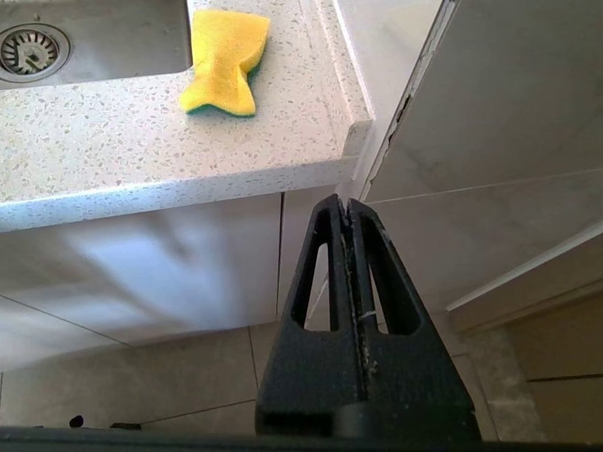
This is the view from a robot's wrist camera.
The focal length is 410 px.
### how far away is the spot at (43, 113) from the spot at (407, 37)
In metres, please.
0.282

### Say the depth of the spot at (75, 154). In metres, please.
0.308

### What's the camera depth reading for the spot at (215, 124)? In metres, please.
0.324

